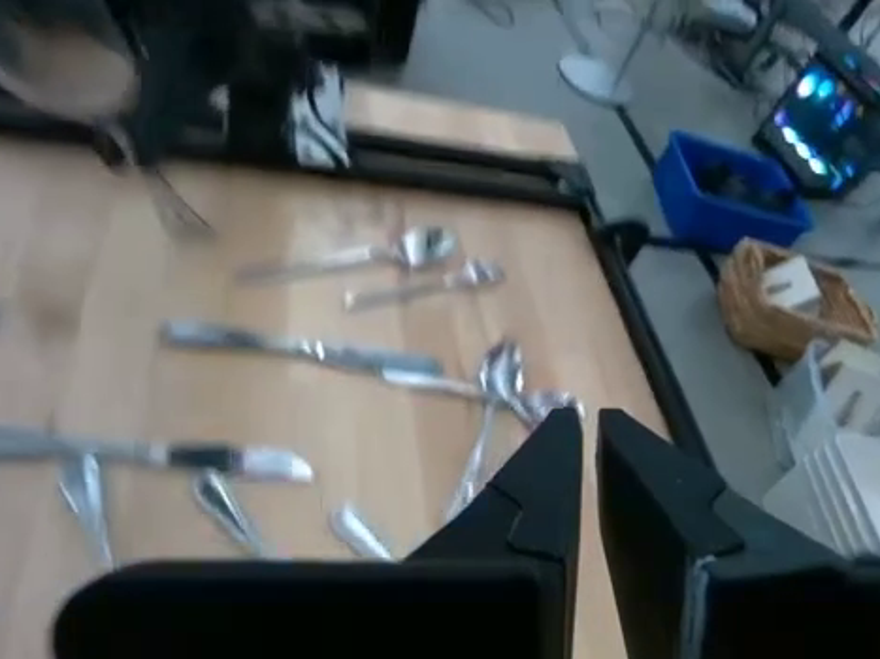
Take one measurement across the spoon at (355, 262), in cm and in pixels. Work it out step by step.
Real size ≈ 18.8 cm
Endpoints: (272, 282), (457, 239)
Apparent size = √((457 − 272)² + (282 − 239)²) = 190 px
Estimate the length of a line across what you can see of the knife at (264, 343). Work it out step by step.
Real size ≈ 21.7 cm
Endpoints: (160, 330), (441, 367)
Apparent size = √((441 − 160)² + (367 − 330)²) = 283 px
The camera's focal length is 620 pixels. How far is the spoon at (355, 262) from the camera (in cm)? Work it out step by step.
Distance from the camera = focal length × real size / apparent size = 620 × 18.8 / 190 = 61.3 cm
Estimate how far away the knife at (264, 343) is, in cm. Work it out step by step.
Distance from the camera = focal length × real size / apparent size = 620 × 21.7 / 283 = 47.5 cm
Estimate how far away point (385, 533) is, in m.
0.428
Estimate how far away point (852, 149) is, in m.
3.003
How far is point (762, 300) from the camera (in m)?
1.963
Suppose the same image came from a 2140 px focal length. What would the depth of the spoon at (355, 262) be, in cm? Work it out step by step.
Distance from the camera = focal length × real size / apparent size = 2140 × 18.8 / 190 = 211.7 cm
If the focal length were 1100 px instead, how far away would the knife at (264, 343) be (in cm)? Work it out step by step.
Distance from the camera = focal length × real size / apparent size = 1100 × 21.7 / 283 = 84.3 cm
